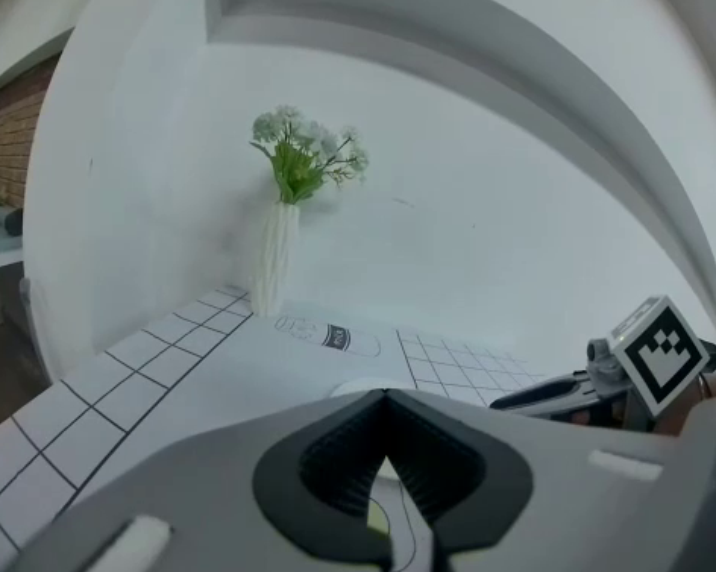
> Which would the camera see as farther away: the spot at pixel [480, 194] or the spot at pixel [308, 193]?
the spot at pixel [480, 194]
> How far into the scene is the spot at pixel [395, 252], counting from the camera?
0.494 m
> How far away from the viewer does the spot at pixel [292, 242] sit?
0.406 m
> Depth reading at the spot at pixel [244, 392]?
0.242 m
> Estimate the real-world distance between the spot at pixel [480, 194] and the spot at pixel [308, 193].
0.376 m
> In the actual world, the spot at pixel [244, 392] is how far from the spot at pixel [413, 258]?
0.404 m
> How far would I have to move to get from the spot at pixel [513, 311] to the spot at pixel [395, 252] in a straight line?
0.371 m
